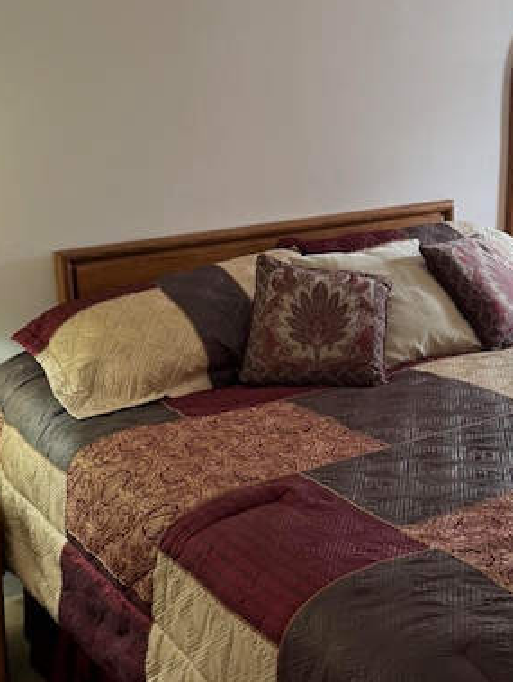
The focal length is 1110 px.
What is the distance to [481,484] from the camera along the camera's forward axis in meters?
2.21

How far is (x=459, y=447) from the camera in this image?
241 centimetres

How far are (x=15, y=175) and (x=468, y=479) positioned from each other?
1557mm

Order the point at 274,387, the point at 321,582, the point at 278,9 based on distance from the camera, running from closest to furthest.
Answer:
the point at 321,582 → the point at 274,387 → the point at 278,9

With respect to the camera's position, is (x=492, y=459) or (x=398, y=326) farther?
(x=398, y=326)

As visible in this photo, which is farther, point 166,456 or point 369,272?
point 369,272

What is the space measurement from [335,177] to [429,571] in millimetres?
2012

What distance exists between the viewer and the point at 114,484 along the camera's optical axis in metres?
2.37

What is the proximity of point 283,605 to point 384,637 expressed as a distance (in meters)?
0.22

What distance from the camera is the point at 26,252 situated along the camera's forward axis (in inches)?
123

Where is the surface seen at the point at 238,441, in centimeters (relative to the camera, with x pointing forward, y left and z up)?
(249, 4, -23)

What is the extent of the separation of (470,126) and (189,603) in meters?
2.40

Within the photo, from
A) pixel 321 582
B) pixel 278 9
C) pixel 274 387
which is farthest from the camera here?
pixel 278 9

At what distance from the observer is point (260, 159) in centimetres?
346

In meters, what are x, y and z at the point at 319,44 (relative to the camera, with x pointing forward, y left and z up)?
(3.50, -0.20, 0.94)

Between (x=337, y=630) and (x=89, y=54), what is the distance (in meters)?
1.96

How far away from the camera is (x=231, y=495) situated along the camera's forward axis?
219 cm

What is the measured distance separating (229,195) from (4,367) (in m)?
0.89

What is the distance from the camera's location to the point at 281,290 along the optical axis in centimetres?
291

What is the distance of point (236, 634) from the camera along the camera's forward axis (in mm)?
1878

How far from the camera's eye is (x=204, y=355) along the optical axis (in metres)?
2.86

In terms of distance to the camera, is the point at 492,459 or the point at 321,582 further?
the point at 492,459

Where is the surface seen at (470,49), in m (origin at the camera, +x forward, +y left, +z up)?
(3.81, -0.74, 1.01)
